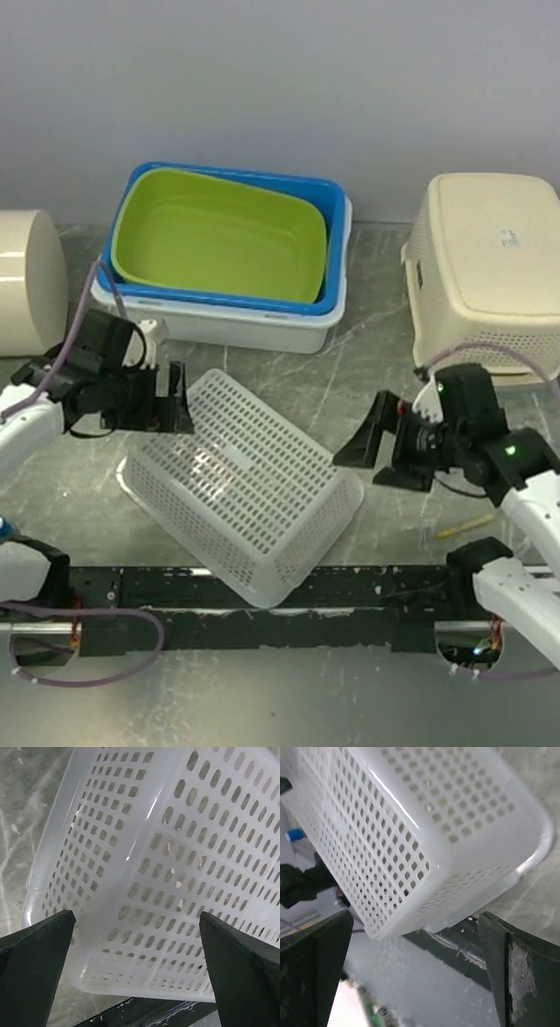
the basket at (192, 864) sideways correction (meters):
right by 0.028
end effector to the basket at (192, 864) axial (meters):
0.021
